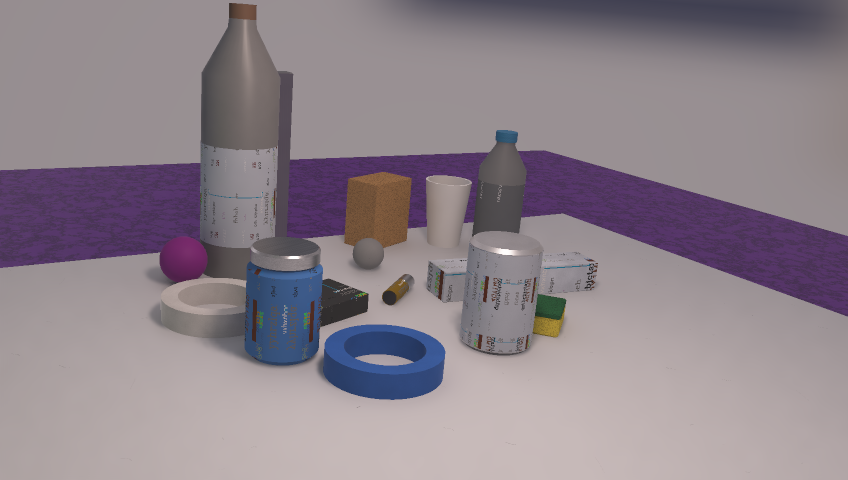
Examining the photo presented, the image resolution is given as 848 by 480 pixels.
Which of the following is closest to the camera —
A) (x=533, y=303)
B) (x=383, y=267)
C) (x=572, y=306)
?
(x=533, y=303)

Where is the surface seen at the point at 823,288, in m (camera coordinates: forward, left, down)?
(3.967, -1.933, 0.235)

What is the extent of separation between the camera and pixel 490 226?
113.2 cm

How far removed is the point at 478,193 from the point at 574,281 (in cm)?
20.1

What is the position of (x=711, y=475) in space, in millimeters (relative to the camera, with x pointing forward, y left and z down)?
(632, -221, 181)

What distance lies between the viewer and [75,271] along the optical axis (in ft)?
3.090

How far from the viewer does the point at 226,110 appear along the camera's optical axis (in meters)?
0.903

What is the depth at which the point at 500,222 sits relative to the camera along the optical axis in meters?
1.128

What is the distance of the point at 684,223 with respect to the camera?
502.4 centimetres

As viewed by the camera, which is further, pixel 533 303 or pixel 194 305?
pixel 194 305

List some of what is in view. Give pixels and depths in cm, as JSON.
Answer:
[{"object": "can", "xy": [500, 292], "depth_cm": 79.4}]

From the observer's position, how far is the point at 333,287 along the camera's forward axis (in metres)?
0.900

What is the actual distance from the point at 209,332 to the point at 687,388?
46.2 centimetres

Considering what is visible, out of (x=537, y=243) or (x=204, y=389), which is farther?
(x=537, y=243)

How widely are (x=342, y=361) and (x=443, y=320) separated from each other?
0.661ft

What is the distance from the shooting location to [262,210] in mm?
950

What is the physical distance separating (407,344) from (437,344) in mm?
33

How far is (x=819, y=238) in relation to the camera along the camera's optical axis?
4.949 m
